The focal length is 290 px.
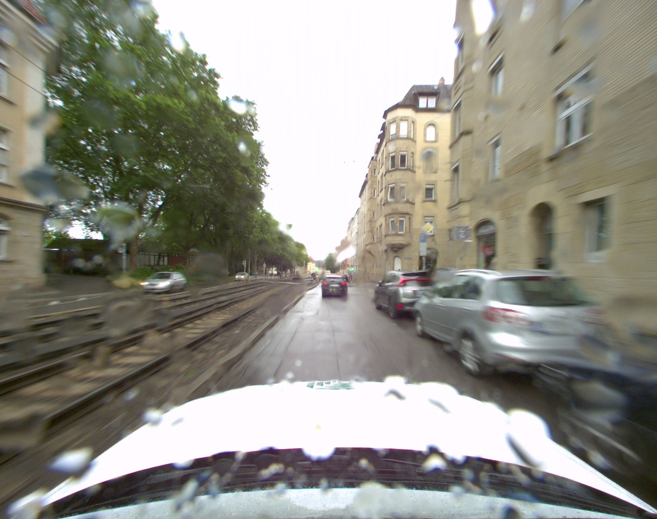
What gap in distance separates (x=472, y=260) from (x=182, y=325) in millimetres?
12482

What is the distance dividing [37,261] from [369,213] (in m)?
36.4

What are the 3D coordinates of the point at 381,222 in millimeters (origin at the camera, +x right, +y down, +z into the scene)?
(6985, -4739, 38100)

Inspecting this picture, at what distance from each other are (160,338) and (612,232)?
11007 millimetres

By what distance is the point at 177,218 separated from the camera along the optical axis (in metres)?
40.1

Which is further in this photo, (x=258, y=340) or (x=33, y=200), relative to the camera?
(x=33, y=200)

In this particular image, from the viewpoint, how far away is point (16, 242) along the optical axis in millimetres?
14937

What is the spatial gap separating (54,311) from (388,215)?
90.2ft

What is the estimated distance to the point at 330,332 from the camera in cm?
737

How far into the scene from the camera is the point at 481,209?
42.6 ft

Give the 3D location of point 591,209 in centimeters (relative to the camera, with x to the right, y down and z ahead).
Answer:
(702, -130, 781)

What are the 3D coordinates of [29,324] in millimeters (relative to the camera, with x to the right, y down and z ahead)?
(-7954, 1718, 7562)

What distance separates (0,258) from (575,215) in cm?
2409

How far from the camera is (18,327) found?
6.81 m

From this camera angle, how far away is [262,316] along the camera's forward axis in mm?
9993

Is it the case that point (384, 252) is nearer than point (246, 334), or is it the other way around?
point (246, 334)

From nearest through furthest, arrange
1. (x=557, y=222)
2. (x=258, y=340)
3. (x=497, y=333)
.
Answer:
(x=497, y=333) → (x=258, y=340) → (x=557, y=222)

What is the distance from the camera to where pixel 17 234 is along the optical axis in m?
15.0

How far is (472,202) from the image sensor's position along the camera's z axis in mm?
13910

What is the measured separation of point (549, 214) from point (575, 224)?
1.84m

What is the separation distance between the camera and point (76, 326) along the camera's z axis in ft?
22.3

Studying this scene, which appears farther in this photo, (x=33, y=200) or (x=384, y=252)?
(x=384, y=252)

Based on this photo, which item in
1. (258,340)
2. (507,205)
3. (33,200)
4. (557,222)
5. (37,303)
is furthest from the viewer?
(33,200)
